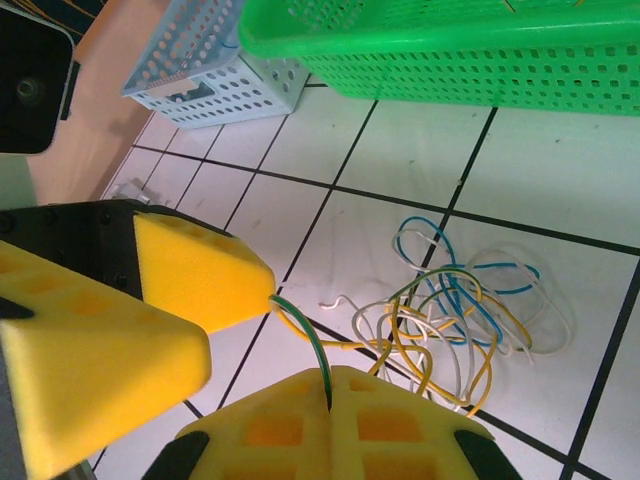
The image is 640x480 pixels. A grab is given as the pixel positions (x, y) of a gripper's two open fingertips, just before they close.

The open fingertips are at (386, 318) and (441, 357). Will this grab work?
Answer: No

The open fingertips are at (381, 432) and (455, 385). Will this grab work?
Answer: No

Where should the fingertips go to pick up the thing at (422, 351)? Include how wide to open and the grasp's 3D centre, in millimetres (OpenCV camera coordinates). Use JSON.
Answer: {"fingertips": [[393, 373], [449, 345]], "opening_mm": 35, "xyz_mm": [55, 63, 214]}

